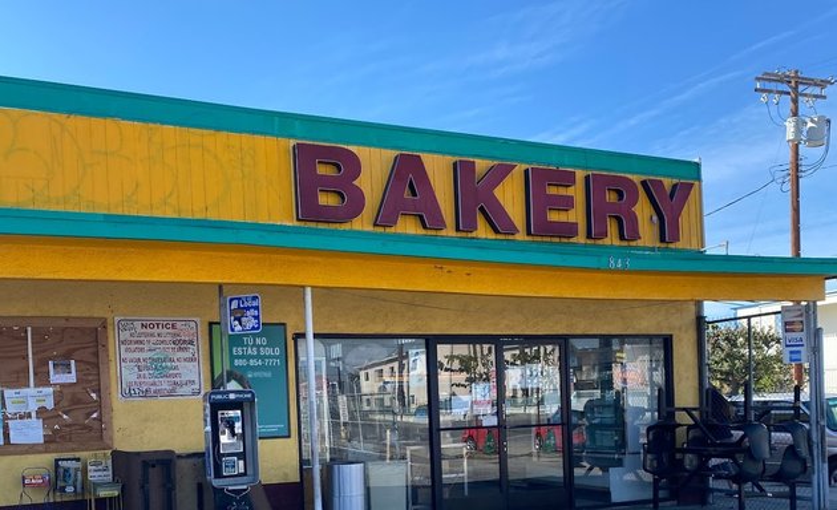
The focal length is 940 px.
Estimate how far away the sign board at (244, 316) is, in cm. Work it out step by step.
Edge pixels: (244, 294), (244, 334)
Physical span: about 34.4 cm
Apparent span = 334 - 294 = 40 px
Distance = focal length * physical span / apparent span = 940 * 34.4 / 40 = 808.4 cm
